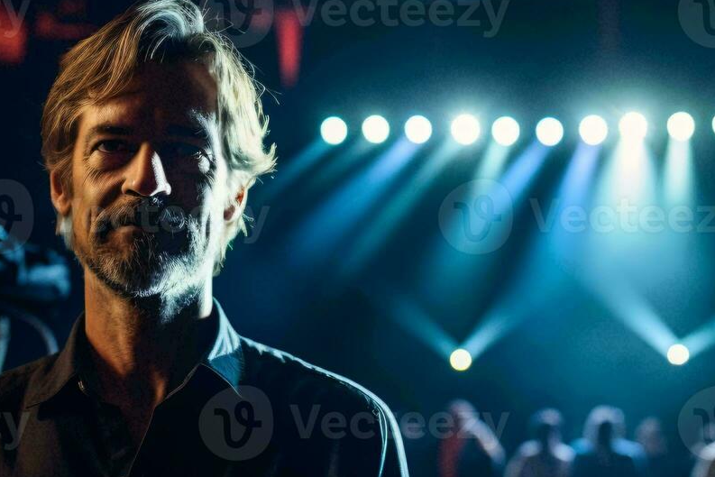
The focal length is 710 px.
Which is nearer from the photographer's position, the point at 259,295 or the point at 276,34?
the point at 276,34

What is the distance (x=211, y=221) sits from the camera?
4.47 ft

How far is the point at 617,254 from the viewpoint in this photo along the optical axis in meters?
10.1

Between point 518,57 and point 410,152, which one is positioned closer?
point 518,57

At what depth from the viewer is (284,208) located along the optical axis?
898 cm

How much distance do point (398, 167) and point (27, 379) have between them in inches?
310

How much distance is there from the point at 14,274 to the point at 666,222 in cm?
854

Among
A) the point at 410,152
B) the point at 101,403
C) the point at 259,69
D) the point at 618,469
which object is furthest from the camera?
the point at 410,152

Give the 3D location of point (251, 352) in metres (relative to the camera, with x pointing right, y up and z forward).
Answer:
(-0.22, -0.23, 1.43)

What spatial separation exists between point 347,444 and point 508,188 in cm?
821

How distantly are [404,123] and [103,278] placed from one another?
651 centimetres

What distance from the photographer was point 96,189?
128cm

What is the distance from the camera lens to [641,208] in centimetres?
898

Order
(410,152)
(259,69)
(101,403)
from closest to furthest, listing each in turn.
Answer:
(101,403) → (259,69) → (410,152)

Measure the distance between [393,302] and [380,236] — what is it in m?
1.20

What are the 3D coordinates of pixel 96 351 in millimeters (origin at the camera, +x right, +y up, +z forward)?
(-520, -225, 1373)

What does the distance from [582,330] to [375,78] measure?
529 cm

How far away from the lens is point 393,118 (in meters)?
7.43

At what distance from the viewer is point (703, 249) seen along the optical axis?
983 cm

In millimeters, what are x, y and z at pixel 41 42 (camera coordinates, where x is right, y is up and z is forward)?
(-1846, 1144, 4018)

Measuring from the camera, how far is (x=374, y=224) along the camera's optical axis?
375 inches

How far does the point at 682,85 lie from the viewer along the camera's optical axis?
681 centimetres
